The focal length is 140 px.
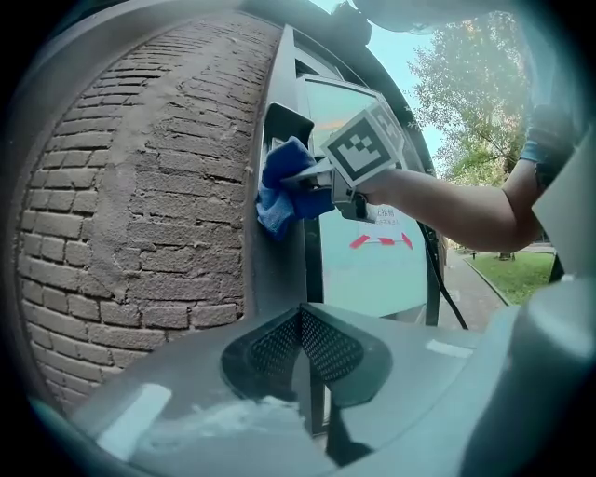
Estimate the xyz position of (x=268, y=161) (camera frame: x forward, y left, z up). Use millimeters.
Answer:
(219, 52, 124)

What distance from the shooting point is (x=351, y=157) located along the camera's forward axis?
14.0 cm

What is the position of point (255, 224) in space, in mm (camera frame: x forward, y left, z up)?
(282, 91, 21)

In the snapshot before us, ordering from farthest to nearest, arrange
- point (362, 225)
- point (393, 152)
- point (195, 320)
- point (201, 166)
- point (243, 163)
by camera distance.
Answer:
point (362, 225)
point (243, 163)
point (201, 166)
point (195, 320)
point (393, 152)

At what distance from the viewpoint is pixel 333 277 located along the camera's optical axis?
0.556 meters

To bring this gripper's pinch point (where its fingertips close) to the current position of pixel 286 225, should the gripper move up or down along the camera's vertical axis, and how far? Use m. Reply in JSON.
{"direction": "up", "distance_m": 0.070}

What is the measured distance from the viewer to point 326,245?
1.879 feet

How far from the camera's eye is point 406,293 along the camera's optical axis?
0.588 meters

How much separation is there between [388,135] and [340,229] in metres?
0.492

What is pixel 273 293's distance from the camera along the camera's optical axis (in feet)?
0.906

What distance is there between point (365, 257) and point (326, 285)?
216mm

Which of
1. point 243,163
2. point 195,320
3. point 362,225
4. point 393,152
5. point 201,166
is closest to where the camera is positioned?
point 393,152

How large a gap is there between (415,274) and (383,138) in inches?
31.19

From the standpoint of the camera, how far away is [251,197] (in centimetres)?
29.7

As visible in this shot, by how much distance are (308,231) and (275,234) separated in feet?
1.034

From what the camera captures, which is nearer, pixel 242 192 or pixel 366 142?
pixel 366 142

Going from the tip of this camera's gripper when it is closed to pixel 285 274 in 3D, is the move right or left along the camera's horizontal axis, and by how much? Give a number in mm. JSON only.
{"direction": "left", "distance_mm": 39}

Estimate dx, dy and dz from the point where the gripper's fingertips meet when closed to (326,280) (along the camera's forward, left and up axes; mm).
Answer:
(439, -100, -133)

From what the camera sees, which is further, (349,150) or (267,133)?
(267,133)

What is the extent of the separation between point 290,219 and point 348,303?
491 mm

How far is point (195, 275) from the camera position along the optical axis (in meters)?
0.286

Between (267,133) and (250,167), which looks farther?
(250,167)

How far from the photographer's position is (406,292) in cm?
58.9

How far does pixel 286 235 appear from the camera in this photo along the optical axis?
1.034 feet

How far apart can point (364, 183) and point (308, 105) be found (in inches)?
35.81

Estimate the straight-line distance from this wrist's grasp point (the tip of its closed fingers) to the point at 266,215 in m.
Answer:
0.171

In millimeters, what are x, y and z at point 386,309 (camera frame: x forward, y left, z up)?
(563, -417, -359)
